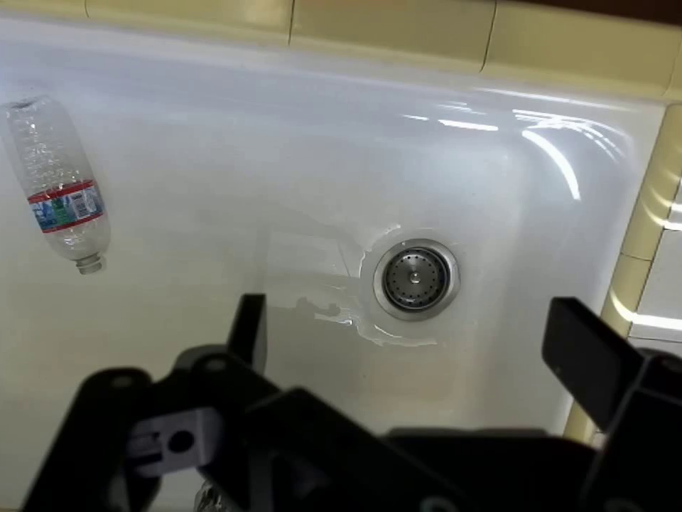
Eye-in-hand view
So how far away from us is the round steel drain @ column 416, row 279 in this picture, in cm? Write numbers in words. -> Sixty-eight centimetres
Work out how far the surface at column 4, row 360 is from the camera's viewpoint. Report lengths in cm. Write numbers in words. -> Sixty-six centimetres
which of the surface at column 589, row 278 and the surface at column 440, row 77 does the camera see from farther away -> The surface at column 589, row 278
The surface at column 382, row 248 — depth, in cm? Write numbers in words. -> Sixty-six centimetres
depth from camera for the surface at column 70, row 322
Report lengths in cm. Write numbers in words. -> Sixty-five centimetres
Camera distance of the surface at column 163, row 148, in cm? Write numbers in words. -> Sixty centimetres
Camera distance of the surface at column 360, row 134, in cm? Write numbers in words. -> Sixty-two centimetres
